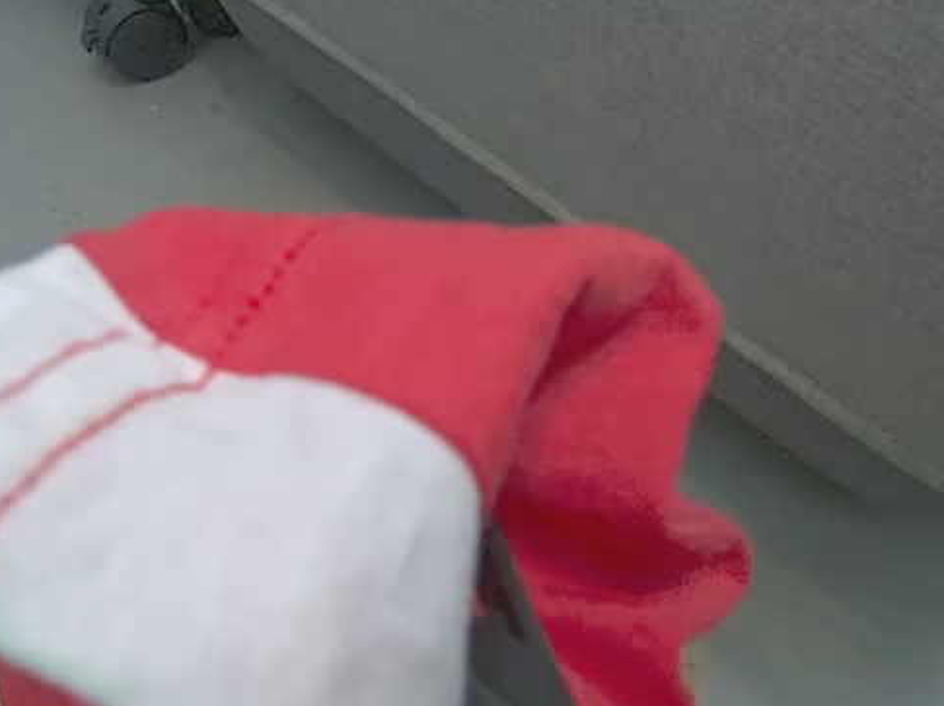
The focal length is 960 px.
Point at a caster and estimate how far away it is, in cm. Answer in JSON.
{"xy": [137, 35], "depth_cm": 59.8}
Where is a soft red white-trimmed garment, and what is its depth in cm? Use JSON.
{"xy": [162, 473], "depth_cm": 6.9}
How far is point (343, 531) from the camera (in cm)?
6.9
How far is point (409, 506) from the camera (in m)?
0.071
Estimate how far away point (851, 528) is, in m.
0.484
